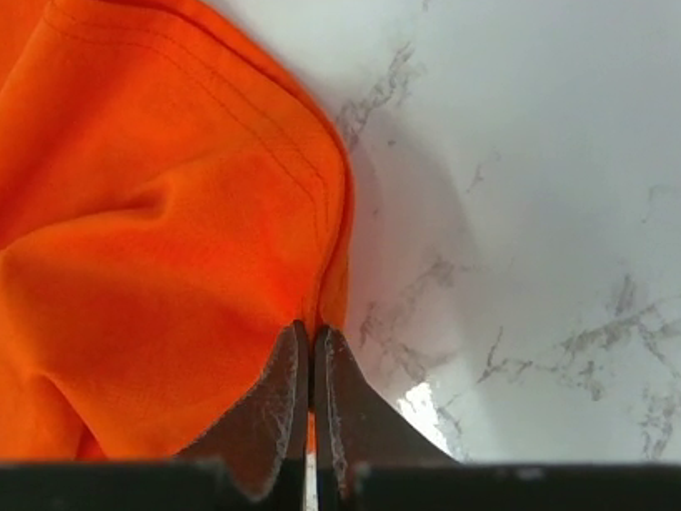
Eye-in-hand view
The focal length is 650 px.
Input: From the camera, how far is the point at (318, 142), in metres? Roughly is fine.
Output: 0.20 m
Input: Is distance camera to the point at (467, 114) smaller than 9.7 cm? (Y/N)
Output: N
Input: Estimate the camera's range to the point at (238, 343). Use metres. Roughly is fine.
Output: 0.21 m
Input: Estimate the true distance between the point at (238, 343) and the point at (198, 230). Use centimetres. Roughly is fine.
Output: 4 cm
